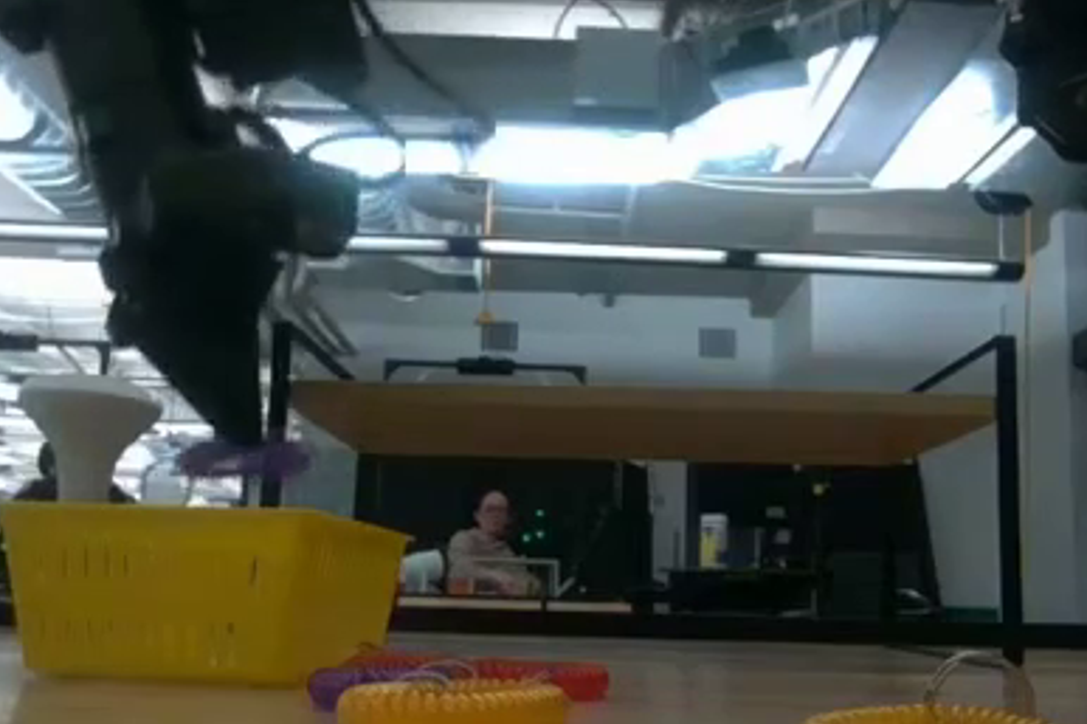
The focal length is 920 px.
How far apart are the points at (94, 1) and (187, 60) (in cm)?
4.0
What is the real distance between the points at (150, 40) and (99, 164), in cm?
5.7
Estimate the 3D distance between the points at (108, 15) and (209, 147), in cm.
11.1
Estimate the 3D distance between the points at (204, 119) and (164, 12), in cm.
4.9
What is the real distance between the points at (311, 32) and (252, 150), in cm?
10.2
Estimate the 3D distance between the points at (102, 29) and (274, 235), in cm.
10.7
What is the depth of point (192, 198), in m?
0.325
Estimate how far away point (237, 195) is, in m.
0.333
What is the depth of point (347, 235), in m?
0.450
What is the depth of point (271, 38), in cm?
40.1
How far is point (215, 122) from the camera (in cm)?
40.3
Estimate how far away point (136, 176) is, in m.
0.384
